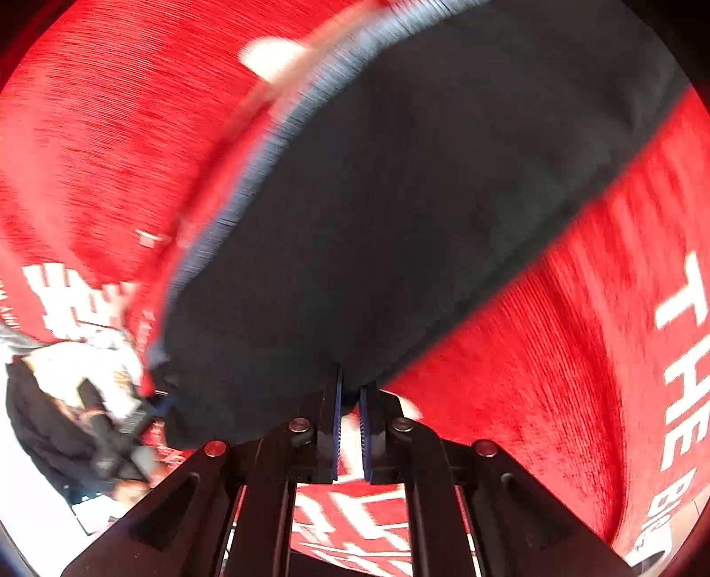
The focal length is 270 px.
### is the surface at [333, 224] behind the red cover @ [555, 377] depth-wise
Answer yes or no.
Yes.

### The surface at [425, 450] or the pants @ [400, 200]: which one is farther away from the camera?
Probably the pants @ [400, 200].

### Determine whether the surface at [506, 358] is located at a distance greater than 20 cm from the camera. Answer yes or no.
No.

